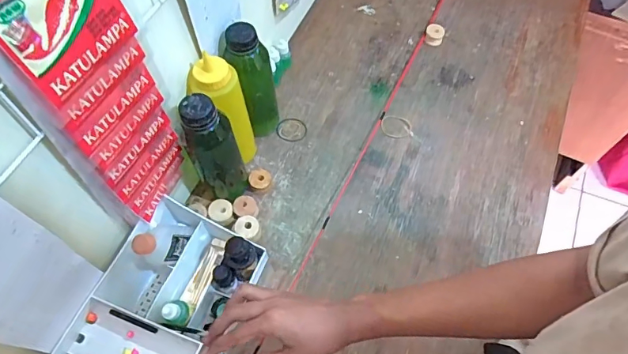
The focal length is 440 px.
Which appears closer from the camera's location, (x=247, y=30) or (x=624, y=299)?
(x=624, y=299)

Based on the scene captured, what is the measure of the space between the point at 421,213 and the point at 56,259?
0.464 meters

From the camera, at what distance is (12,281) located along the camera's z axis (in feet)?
1.204

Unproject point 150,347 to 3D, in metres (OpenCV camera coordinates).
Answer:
(-0.179, 0.187, 0.489)

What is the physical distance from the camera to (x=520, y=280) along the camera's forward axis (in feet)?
1.294

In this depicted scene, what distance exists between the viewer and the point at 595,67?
1.069 metres

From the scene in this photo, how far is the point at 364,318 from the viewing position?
43.6 centimetres

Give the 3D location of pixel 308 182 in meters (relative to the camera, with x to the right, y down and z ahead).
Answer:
(-0.009, 0.008, 0.681)

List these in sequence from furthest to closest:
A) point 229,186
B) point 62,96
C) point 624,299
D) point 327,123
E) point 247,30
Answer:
1. point 327,123
2. point 229,186
3. point 247,30
4. point 62,96
5. point 624,299

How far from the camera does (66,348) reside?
1.602 ft

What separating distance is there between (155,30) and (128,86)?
0.117 meters

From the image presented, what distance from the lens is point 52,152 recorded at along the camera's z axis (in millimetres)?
404

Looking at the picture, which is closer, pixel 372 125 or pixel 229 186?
pixel 229 186

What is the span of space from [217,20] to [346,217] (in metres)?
0.317

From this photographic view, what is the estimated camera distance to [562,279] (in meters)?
0.375

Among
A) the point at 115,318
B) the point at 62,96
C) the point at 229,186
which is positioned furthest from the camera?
the point at 229,186

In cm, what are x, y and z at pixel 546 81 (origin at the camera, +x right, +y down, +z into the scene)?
(41.6, -17.0, 78.1)

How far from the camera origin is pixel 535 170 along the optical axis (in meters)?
0.689

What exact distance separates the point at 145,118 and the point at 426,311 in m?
0.341

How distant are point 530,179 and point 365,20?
1.385ft

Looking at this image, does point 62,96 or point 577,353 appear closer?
point 577,353

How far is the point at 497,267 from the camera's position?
1.361ft

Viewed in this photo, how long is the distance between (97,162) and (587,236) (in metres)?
1.548
